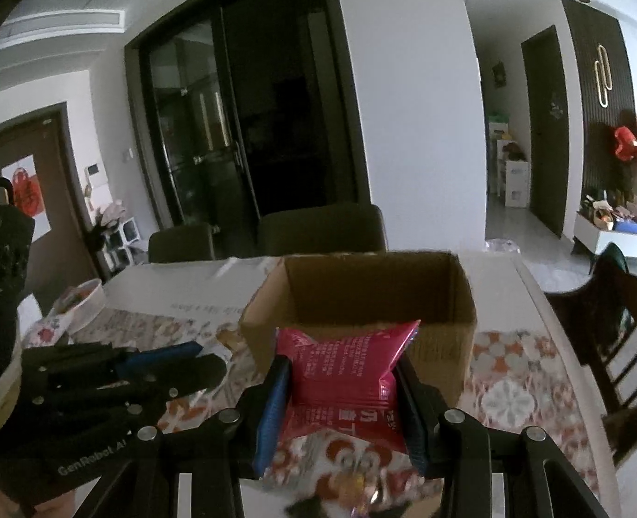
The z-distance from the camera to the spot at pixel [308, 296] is 413 mm.
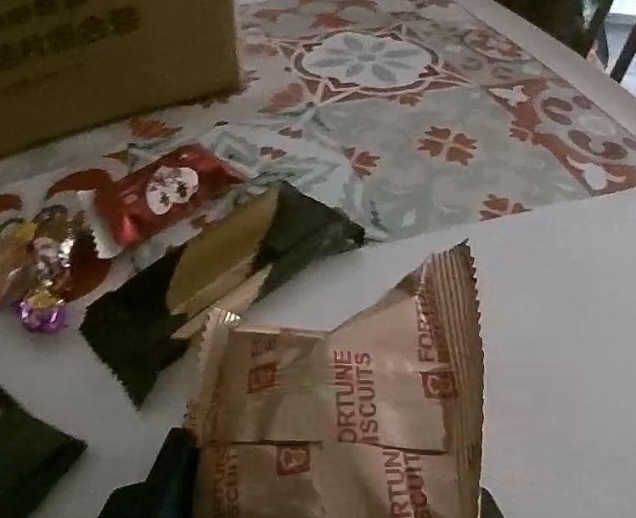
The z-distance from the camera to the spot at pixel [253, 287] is 153 mm.
